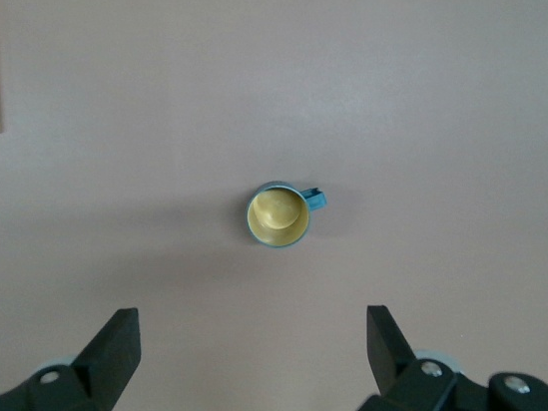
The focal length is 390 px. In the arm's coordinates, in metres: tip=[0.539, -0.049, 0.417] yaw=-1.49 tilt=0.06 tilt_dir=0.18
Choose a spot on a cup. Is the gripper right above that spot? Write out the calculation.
Cup: pixel (279, 210)
Spot straight below the gripper: (271, 197)
Offset right in the picture ≈ 0.013 m
Offset up in the picture ≈ -0.020 m
Picture right, in the arm's axes = (cos(yaw), sin(yaw)) = (cos(-1.49), sin(-1.49)) = (0.081, -0.997)
Picture up, in the arm's axes = (-sin(yaw), cos(yaw)) = (0.997, 0.081)
Move = offset right · picture right + offset up · picture up = 0.013 · (0.081, -0.997) + (-0.020) · (0.997, 0.081) = (-0.019, -0.015) m
Goal = tip + move = (0.539, -0.049) + (-0.019, -0.015) = (0.520, -0.064) m
Distance to move = √((-0.019)² + (-0.015)²) = 0.024 m
Lined up (within 0.02 m)? 0.024 ≥ 0.02, so no
